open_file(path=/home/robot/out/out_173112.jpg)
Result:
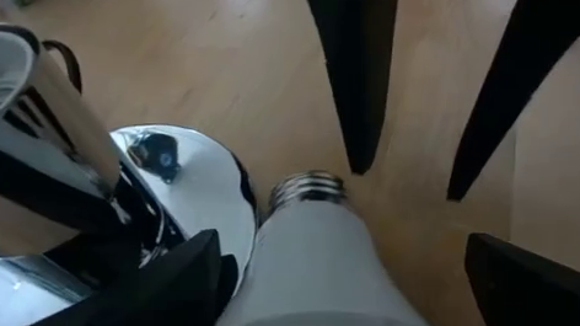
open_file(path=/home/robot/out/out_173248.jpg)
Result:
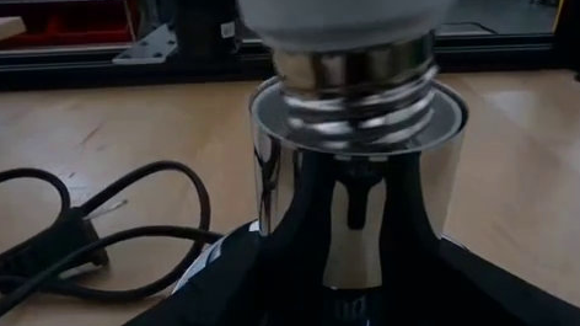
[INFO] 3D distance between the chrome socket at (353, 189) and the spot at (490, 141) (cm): 23.0
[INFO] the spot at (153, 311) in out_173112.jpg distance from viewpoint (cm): 6.8
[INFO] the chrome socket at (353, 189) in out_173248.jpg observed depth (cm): 6.5
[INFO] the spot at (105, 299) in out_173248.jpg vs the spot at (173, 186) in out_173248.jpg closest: spot at (105, 299) in out_173248.jpg
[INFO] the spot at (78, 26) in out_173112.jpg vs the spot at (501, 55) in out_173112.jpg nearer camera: spot at (501, 55) in out_173112.jpg
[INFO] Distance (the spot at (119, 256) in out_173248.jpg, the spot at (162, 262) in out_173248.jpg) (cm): 2.1
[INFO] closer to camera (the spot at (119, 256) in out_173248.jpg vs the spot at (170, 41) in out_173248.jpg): spot at (119, 256) in out_173248.jpg
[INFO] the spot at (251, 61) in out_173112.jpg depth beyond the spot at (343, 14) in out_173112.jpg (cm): 10.5
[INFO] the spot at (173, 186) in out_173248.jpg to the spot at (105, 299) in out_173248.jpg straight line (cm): 8.4
